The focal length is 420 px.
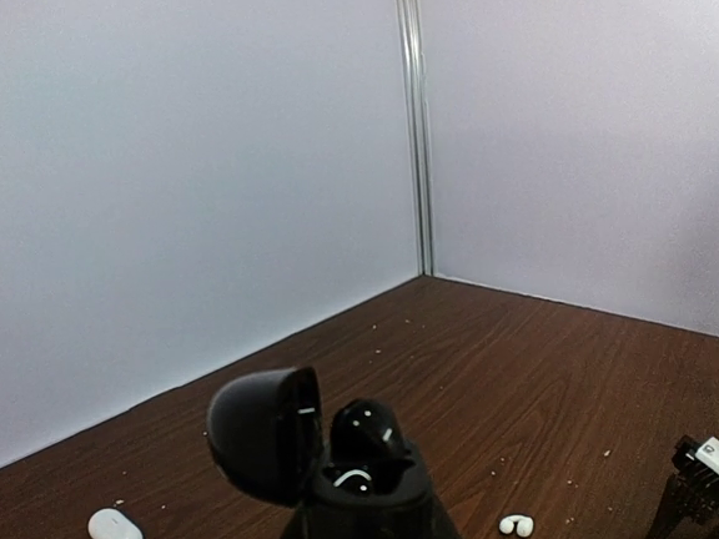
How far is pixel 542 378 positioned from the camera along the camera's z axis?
0.50 metres

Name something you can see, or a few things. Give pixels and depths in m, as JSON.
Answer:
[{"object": "open black charging case", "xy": [361, 485], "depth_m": 0.061}, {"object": "small white pebble-shaped case", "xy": [115, 534], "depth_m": 0.276}]

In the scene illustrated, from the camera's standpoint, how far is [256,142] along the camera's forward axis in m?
0.64

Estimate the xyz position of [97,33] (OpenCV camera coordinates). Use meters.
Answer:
(-0.356, -0.328, 0.438)

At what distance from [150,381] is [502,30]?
0.88 m

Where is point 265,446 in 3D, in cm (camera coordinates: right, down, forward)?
(-1.4, 2.6, 5.8)

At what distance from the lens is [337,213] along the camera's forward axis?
0.79 metres

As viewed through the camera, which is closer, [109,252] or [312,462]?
[312,462]

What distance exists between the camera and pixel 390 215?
35.00 inches

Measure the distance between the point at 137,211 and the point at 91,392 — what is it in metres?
0.26

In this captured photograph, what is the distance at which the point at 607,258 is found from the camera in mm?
677

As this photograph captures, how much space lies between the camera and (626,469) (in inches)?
12.64

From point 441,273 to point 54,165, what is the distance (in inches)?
31.99

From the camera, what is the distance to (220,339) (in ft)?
2.08

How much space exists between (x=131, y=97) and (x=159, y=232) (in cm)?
19.7

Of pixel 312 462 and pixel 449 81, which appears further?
pixel 449 81

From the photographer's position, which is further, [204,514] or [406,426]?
[406,426]

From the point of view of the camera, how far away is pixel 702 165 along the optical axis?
51.2cm
